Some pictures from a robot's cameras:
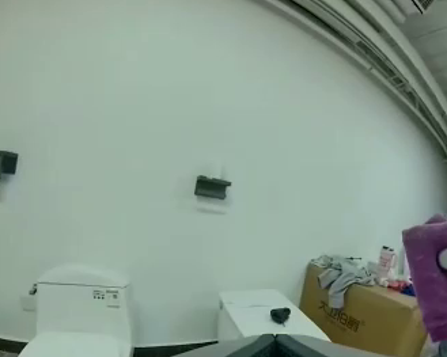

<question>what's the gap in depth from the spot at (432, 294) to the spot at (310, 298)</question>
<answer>40.6 in</answer>
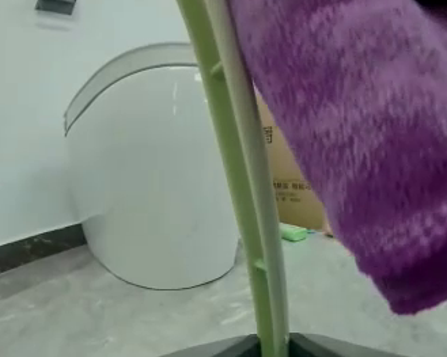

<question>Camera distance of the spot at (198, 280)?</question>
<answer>16.1 in</answer>
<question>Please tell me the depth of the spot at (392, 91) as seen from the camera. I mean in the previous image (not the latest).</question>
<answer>69.8 in</answer>
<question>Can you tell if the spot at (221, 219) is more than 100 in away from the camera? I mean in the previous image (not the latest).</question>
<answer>no</answer>
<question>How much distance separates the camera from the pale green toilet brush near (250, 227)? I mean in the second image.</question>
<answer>3.3 in</answer>
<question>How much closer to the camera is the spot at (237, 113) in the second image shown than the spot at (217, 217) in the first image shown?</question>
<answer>41.9 in</answer>
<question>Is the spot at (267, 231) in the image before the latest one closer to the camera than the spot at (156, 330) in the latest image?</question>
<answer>no</answer>
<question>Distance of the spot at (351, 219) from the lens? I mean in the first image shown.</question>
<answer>57.3 in</answer>
